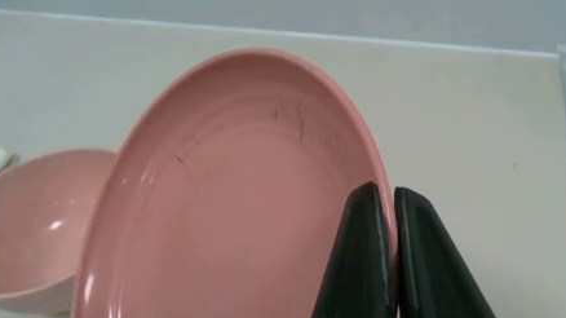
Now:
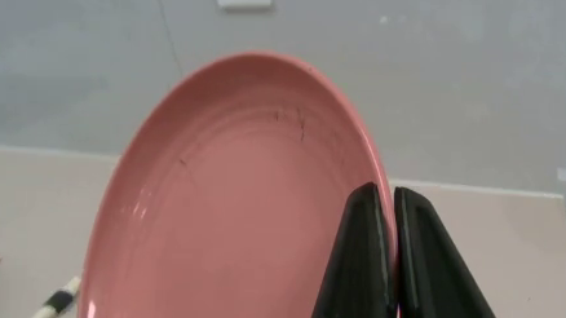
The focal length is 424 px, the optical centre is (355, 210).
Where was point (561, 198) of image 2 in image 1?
[556, 58]
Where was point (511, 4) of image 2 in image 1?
out of view
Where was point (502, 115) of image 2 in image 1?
out of view
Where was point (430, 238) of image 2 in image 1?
on the gripper
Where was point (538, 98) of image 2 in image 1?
out of view
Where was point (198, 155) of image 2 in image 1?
moved
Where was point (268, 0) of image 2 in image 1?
out of view
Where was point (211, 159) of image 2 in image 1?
moved
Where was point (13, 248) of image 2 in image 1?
out of view
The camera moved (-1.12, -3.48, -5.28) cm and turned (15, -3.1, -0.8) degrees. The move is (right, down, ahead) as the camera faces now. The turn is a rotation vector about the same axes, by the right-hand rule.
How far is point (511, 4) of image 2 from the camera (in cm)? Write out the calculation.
Match in image 1: out of view, so can't triangulate
Estimated depth ~ 51.1 cm
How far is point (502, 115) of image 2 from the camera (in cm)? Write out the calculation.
Match in image 1: out of view, so can't triangulate
Estimated depth ~ 59.1 cm
